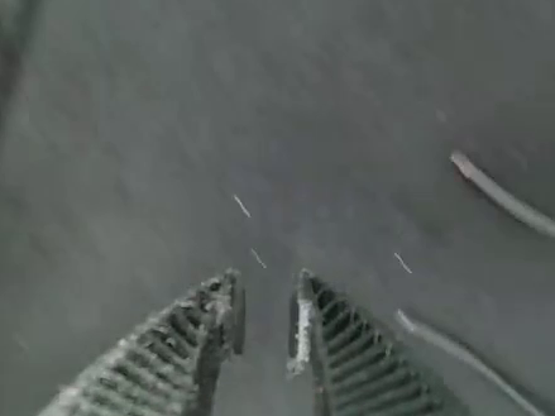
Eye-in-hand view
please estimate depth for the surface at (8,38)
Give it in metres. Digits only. 0.209
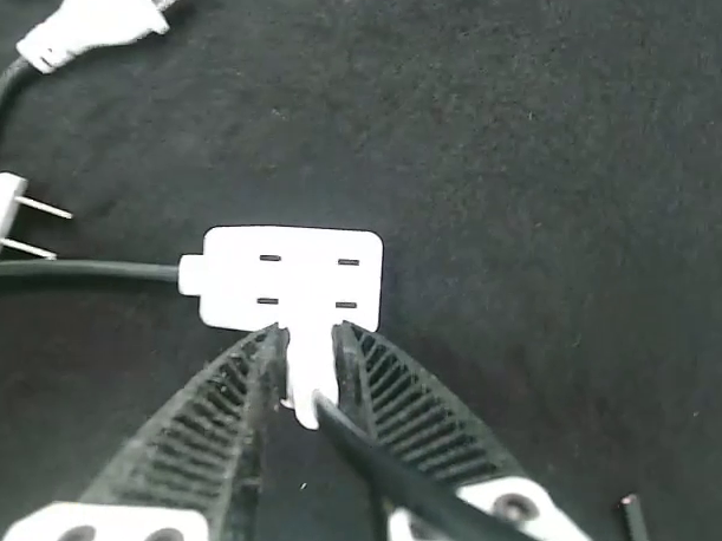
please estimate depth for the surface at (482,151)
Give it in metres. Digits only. 0.179
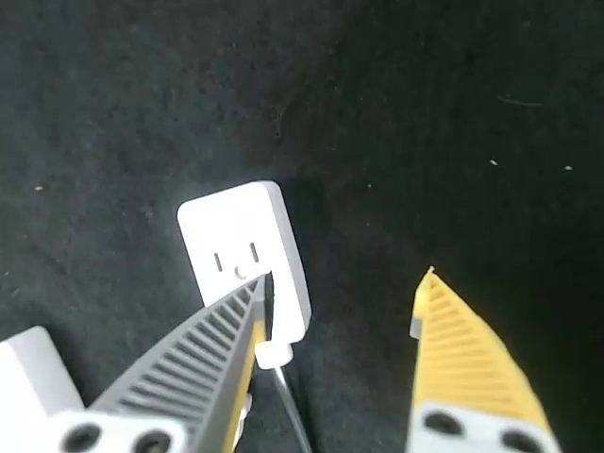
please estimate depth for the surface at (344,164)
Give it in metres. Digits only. 0.142
